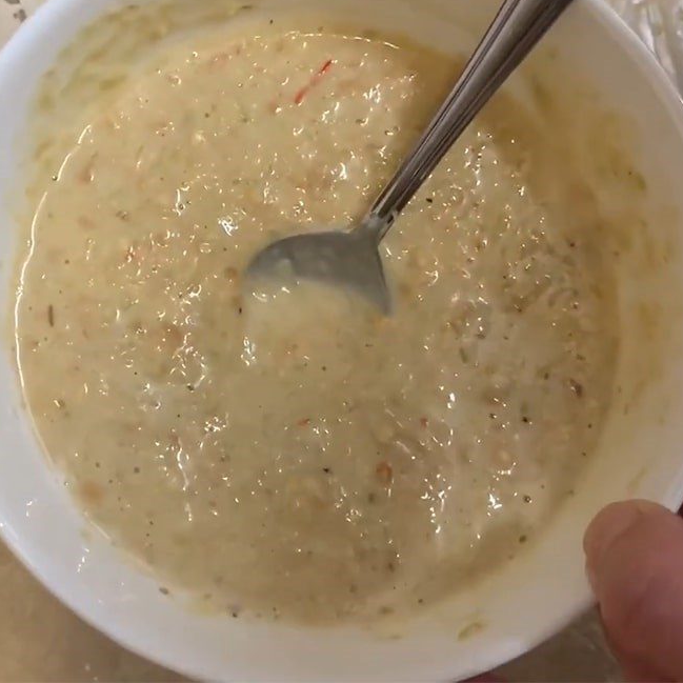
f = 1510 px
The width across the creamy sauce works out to 13.2 centimetres.
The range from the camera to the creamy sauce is 31.8 centimetres.
